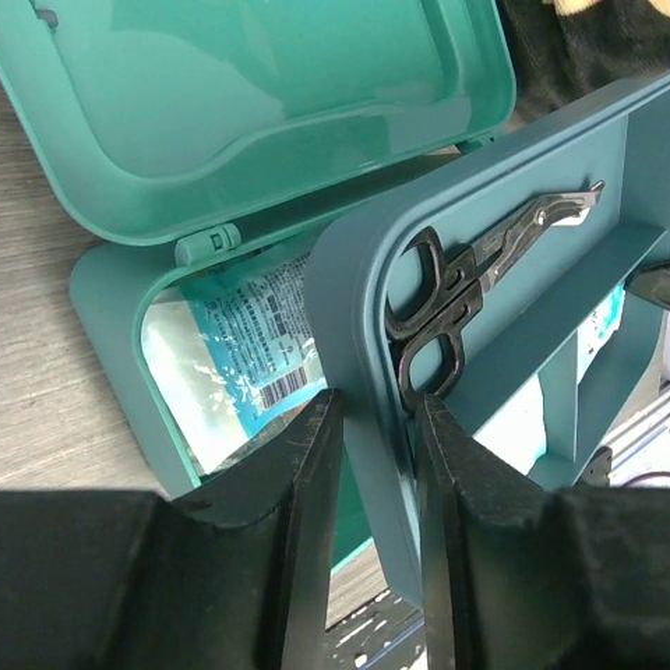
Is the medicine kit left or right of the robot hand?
Left, no doubt.

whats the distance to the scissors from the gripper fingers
About 2.0 in.

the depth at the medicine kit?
Maybe 8.2 in.

